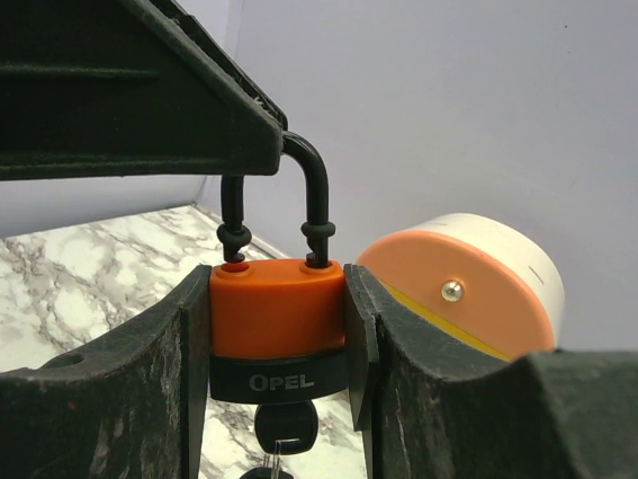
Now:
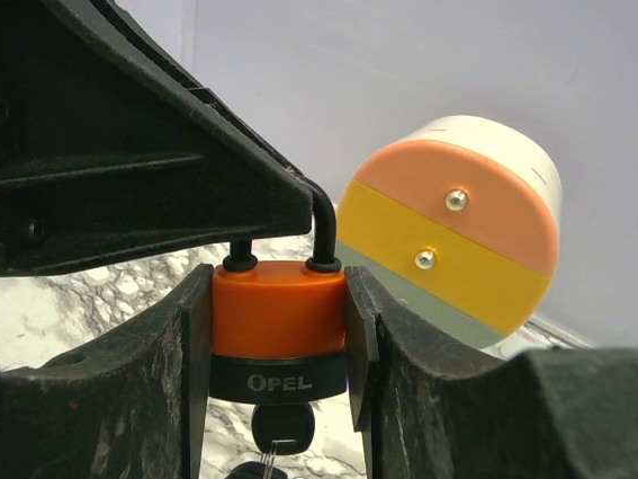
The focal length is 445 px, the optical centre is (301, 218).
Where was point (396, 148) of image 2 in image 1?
[397, 236]
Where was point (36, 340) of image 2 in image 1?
hidden
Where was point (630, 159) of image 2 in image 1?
[632, 269]
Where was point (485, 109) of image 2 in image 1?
[489, 211]
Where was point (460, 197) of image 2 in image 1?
[456, 288]
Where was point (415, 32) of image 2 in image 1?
[425, 135]
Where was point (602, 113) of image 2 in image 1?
[601, 222]
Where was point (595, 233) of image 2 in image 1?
[601, 343]
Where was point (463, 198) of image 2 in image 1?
[458, 290]
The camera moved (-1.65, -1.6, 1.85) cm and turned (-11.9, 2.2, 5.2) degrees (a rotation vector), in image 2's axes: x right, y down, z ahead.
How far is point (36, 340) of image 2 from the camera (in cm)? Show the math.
In image 1: hidden, so can't triangulate
Estimated depth ≈ 42.9 cm
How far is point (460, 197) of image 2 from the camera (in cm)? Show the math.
In image 1: (456, 288)
Lens distortion: small
With the camera's turn undone = (456, 288) rotated by (11.9, -2.2, -5.2) degrees = (437, 182)
Disparity in x = 437 - 460 = -23 px
Pixels from centre = 437 - 301 = 136 px
Depth = (focal length * move right - pixels from centre * move ahead) / disparity = (445 * (-1.65) - 136 * 1.85) / (-23) = (-734.25 - 251.6) / (-23) = -985.85 / (-23) = 42.9 cm
